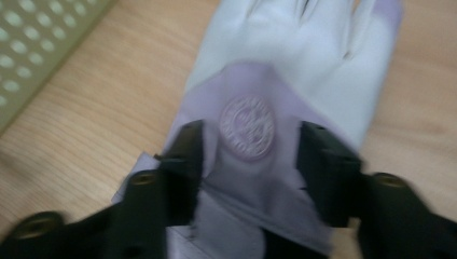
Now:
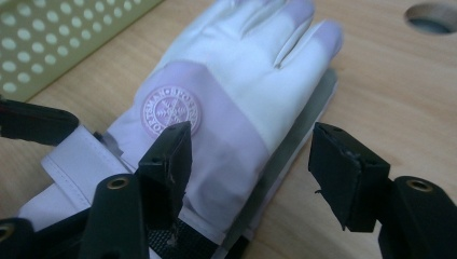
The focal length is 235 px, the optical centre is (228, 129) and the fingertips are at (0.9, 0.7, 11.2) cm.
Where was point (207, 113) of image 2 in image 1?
[280, 119]
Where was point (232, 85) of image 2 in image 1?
[302, 84]
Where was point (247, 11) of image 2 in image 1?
out of view
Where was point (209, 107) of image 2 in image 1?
[281, 111]
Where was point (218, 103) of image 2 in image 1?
[290, 105]
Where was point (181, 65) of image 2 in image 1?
[244, 67]
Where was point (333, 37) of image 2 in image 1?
[396, 12]
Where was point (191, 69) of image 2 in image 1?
[256, 71]
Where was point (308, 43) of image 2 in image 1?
[371, 22]
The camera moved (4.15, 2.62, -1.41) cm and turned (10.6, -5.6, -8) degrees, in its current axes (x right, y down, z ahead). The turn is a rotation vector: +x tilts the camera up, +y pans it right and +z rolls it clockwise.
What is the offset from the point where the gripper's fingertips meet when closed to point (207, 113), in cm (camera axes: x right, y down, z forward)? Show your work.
In image 1: (280, 119)
Lens distortion: small
With the camera's turn undone = (280, 119) rotated by (-10.6, 5.6, 8) degrees = (303, 172)
Parallax in x = 303 − 207 = 96 px
Pixels from centre = 303 − 228 = 75 px
Depth = (focal length × move right − pixels from centre × move ahead) ÷ parallax = (235 × 4.15 − 75 × (-1.41)) ÷ 96 = (975.25 − (-105.75)) ÷ 96 = 1081 ÷ 96 = 11.3 cm
Right of the camera = (x − centre x) × depth ÷ focal length = (207 − 228) × 11.3 ÷ 235 = -1.0 cm
Down from the camera = (y − centre y) × depth ÷ focal length = (113 − 129) × 11.3 ÷ 235 = -0.8 cm
Offset = (right, down, depth) − fingertips = (-1.0, -0.8, 11.3) − (0.9, 0.7, 11.2) = (-1.9, -1.5, 0.1) cm
Would the fingertips close on that exact spot? maybe
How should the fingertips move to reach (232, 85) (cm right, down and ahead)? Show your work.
In image 1: (302, 84)
Lens distortion: small
With the camera's turn undone = (302, 84) rotated by (-10.6, 5.6, 8) degrees = (330, 140)
Parallax in x = 330 − 232 = 98 px
Pixels from centre = 330 − 228 = 102 px
Depth = (focal length × move right − pixels from centre × move ahead) ÷ parallax = (235 × 4.15 − 102 × (-1.41)) ÷ 98 = (975.25 − (-143.82)) ÷ 98 = 1119.07 ÷ 98 = 11.4 cm
Right of the camera = (x − centre x) × depth ÷ focal length = (232 − 228) × 11.4 ÷ 235 = 0.2 cm
Down from the camera = (y − centre y) × depth ÷ focal length = (85 − 129) × 11.4 ÷ 235 = -2.1 cm
Offset = (right, down, depth) − fingertips = (0.2, -2.1, 11.4) − (0.9, 0.7, 11.2) = (-0.7, -2.8, 0.2) cm
Would the fingertips close on that exact spot? no
